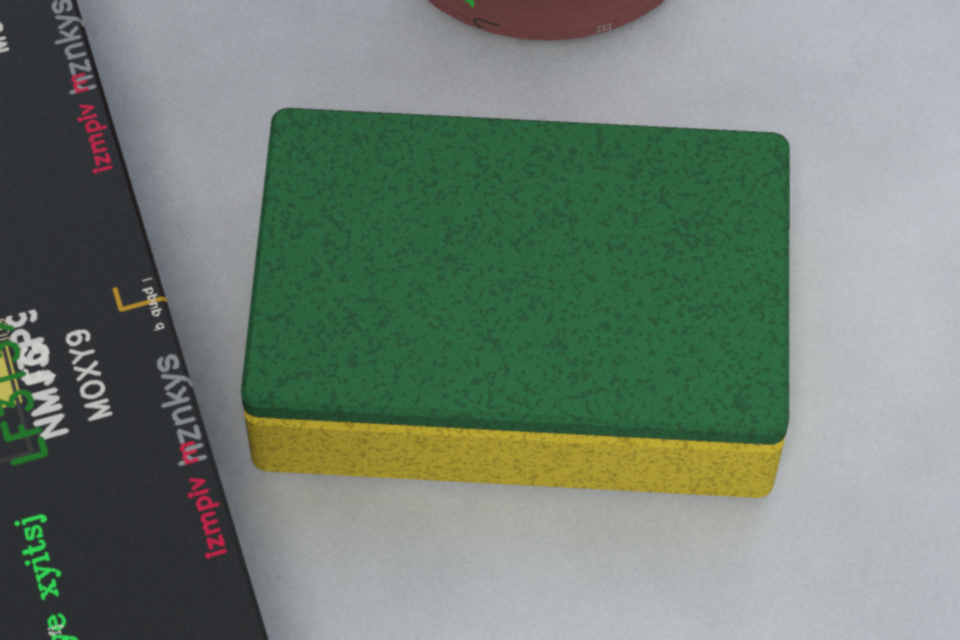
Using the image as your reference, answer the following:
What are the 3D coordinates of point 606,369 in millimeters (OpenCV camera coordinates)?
(22, 9, 459)

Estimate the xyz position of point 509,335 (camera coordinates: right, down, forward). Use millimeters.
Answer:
(5, 3, 462)

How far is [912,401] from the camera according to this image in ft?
1.602

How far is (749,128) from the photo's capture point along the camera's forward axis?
0.516 meters

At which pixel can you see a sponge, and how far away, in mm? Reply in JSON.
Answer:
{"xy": [521, 303], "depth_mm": 465}

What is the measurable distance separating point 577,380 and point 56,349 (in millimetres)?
91

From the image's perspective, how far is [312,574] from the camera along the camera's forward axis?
1.546 feet

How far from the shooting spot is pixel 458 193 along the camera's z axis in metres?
0.475

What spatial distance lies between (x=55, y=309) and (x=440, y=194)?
8.0cm

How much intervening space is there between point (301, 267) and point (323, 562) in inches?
2.07

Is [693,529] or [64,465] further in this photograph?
[693,529]

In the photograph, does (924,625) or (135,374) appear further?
(924,625)

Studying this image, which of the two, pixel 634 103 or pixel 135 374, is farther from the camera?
pixel 634 103

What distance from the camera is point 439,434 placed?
1.513 ft

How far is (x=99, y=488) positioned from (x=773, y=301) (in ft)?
0.412

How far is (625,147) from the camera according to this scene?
1.575 feet

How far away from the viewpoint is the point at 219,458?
0.482 metres

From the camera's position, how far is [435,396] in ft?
1.496
